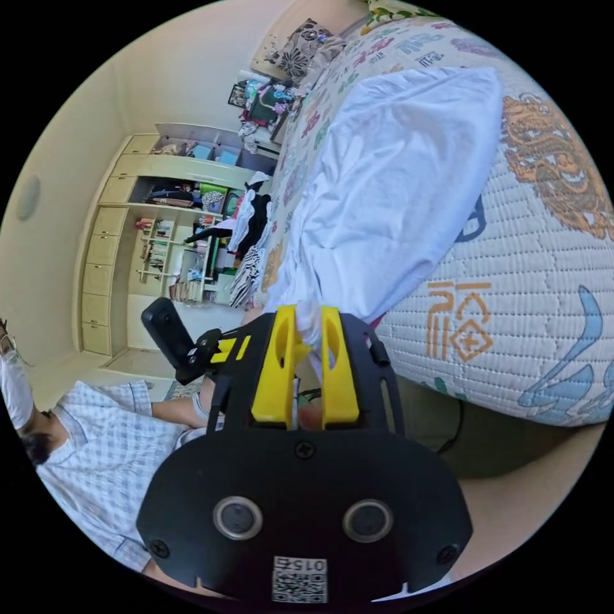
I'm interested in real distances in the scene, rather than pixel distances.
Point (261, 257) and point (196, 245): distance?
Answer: around 2.31 meters
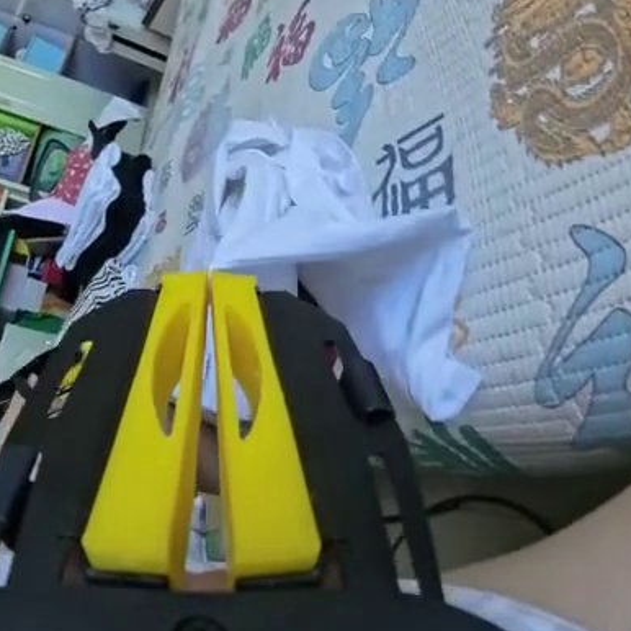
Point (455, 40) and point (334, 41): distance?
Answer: around 0.19 meters
